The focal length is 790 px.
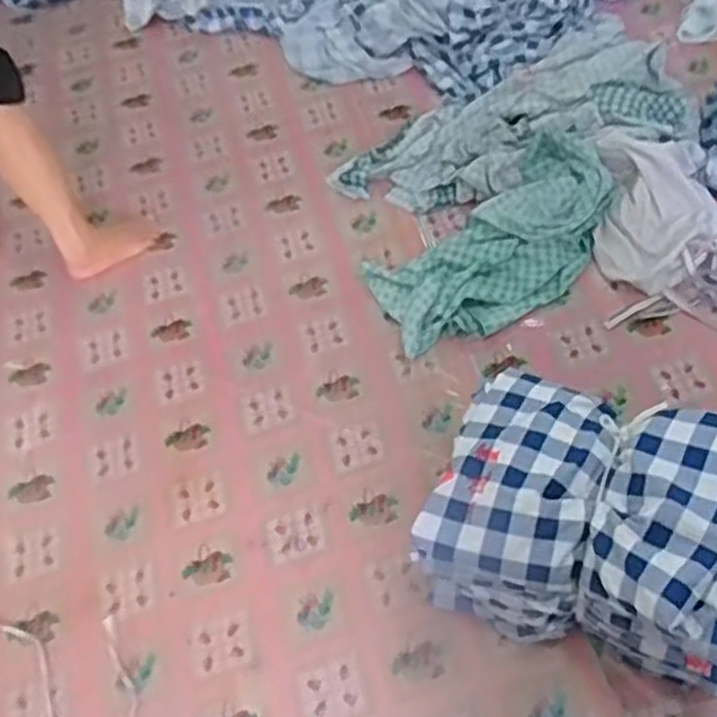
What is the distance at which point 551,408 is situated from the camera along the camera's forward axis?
1.14m

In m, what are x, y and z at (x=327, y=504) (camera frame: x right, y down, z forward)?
(-0.046, 0.262, 1.423)

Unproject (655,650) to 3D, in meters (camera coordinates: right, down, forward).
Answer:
(0.411, 0.406, 1.007)

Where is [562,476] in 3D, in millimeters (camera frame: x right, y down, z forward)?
(286, 165, 1067)

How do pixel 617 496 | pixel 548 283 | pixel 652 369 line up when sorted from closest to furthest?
pixel 617 496 < pixel 652 369 < pixel 548 283

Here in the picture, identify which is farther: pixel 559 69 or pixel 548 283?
pixel 559 69

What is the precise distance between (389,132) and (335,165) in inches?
6.80

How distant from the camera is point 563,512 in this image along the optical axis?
3.406ft

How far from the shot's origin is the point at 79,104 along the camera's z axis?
241.5 cm

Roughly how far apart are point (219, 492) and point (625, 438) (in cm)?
75.5

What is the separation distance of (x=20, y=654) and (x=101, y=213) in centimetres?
107.0

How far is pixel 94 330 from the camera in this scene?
6.002ft

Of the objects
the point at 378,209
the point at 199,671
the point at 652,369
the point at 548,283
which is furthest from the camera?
the point at 378,209

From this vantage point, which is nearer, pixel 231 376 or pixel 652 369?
pixel 652 369

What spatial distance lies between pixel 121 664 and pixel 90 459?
1.425 feet

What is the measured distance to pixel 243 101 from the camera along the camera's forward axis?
223.0cm

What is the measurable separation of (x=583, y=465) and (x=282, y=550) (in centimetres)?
56.8

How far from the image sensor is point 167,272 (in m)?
1.89

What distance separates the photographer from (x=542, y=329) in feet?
5.04

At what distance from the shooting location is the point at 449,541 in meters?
1.08

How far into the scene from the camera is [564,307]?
1.55 metres

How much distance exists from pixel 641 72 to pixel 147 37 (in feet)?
4.61

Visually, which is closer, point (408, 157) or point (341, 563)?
point (341, 563)
